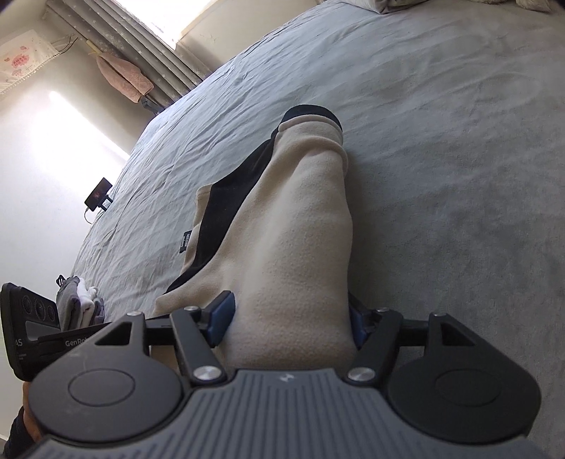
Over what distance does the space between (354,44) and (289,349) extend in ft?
1.687

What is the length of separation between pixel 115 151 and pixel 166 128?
4.566 ft

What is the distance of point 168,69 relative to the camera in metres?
2.010

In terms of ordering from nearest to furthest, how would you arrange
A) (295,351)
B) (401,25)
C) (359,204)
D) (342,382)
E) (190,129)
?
(342,382), (295,351), (359,204), (401,25), (190,129)

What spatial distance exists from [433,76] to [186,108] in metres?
1.133

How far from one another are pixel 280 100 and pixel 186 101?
1.132 metres

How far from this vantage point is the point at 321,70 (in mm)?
392

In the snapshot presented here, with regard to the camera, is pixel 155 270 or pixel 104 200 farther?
pixel 104 200

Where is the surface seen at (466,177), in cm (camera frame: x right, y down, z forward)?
(13.0, -4.1, 15.3)

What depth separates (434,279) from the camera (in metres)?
0.134

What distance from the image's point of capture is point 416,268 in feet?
0.477

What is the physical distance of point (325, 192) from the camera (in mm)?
144

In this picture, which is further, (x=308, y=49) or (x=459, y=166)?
(x=308, y=49)

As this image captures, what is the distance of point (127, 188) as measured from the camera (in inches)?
35.74

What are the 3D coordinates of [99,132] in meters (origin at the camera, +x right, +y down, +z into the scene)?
(-1.720, -0.947, 1.849)

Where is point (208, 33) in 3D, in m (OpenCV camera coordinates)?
(-0.721, -1.898, 1.870)

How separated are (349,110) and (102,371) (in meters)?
0.321

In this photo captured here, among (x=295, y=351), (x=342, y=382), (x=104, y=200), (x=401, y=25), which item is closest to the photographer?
(x=342, y=382)

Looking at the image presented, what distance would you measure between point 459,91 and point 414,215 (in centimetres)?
16.1

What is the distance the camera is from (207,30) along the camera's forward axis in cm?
184.4

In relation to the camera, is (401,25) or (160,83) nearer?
(401,25)

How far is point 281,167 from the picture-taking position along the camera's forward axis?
0.601ft

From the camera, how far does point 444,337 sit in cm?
7.3
